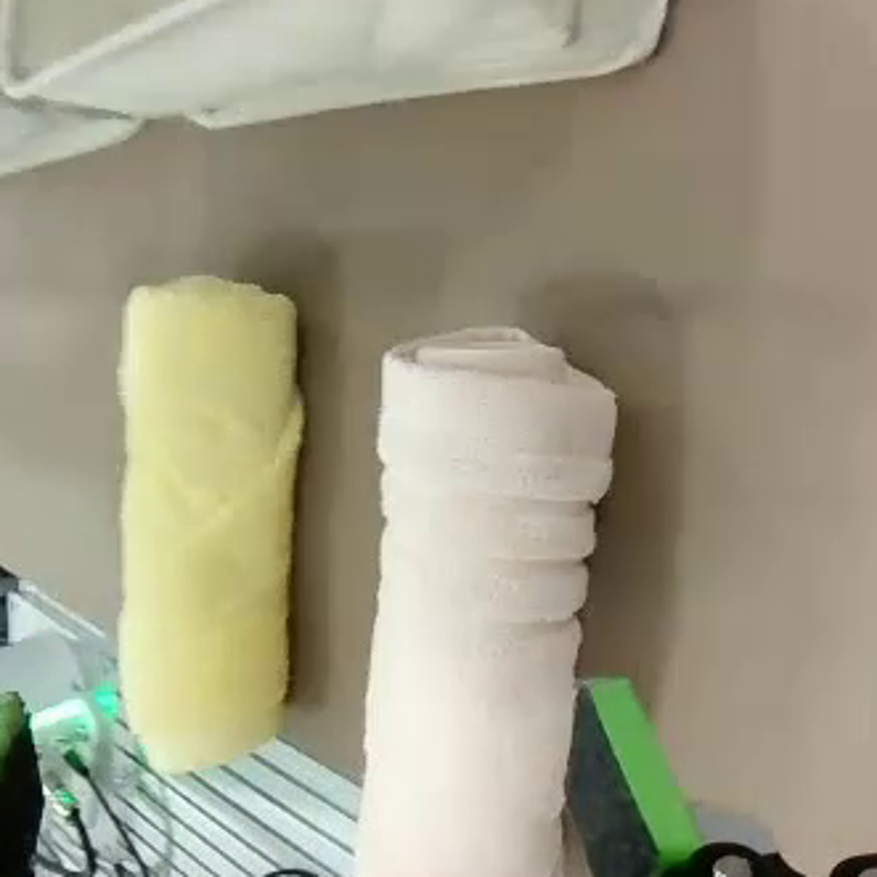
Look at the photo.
what depth is the yellow towel at
Don't use digits.
forty-one centimetres

I'd like to know the width of the yellow towel. Don't use digits.
eight centimetres

longest dimension the yellow towel
Don't use digits.
twenty-two centimetres

